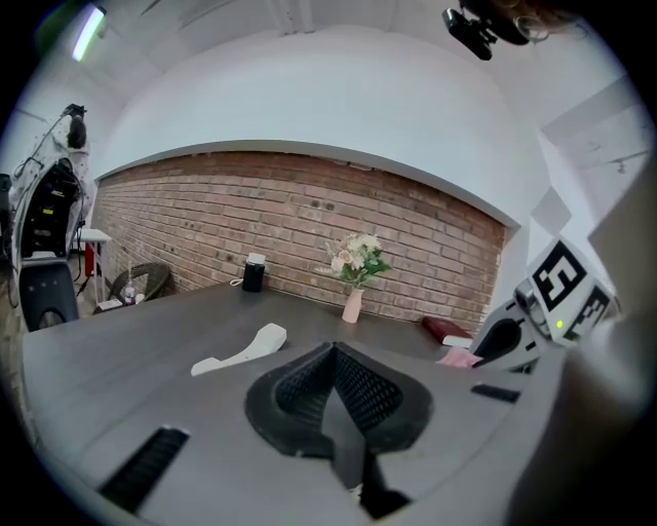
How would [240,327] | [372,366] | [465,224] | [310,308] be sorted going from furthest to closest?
1. [465,224]
2. [310,308]
3. [240,327]
4. [372,366]

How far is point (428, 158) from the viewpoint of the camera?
53.1 cm

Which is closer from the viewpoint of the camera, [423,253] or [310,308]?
[310,308]

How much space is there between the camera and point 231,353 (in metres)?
0.247

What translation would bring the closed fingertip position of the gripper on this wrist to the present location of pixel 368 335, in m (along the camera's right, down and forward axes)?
(0.117, 0.184, 0.367)

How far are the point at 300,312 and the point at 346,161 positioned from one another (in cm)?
70.9

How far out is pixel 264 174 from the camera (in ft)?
2.329

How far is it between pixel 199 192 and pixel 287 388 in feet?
3.757

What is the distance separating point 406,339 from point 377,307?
22.8 cm

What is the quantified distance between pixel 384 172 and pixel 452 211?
412 mm

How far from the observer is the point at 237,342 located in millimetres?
286

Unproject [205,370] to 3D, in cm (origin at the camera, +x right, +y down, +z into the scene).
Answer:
(-16.5, 14.2, 14.8)

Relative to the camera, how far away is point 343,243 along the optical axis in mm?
502

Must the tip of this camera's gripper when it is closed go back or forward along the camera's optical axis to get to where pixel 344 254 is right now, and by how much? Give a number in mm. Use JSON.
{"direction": "forward", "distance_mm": 359}

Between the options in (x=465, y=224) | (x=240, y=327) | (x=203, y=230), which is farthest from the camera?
(x=203, y=230)

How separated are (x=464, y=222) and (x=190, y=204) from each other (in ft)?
5.269

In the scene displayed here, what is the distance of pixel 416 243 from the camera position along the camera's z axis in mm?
687

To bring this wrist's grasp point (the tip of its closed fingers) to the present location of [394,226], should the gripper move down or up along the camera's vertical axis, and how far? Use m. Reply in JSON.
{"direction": "up", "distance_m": 0.228}

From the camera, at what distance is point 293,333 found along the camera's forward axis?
392 millimetres

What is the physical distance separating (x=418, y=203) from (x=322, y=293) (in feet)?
2.100

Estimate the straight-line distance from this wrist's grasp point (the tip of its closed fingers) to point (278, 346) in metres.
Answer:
0.248

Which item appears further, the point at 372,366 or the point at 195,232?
the point at 195,232

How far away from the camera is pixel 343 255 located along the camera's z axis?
1.536 feet

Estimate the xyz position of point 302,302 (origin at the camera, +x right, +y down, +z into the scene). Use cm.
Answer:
(-12.0, 16.9, 65.2)

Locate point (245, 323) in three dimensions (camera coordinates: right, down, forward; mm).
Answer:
(-226, 160, 371)

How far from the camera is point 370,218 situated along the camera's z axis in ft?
2.276

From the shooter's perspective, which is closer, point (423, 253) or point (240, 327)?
point (240, 327)
